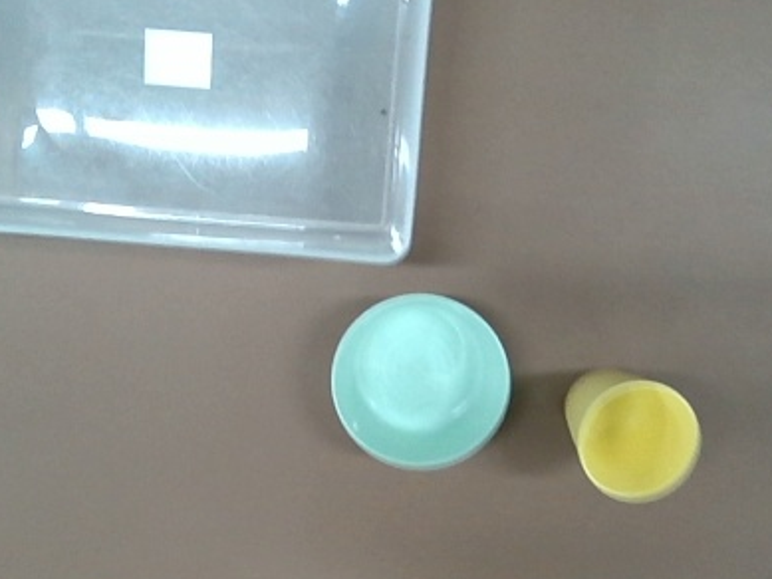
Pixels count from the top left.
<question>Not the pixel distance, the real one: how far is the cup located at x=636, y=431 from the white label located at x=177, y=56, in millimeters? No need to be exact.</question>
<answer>399 mm or so.</answer>
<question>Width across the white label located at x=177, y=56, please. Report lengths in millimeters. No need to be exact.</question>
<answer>Around 44 mm, I'd say.</answer>
